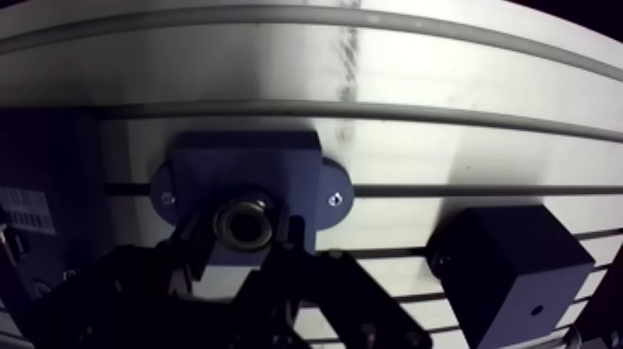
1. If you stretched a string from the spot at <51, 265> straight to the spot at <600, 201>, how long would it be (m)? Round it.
0.46
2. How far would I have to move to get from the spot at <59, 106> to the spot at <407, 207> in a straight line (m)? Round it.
0.23
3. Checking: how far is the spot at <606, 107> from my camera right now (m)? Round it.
0.19
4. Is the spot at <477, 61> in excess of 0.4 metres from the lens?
No
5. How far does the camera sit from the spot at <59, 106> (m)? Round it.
0.17
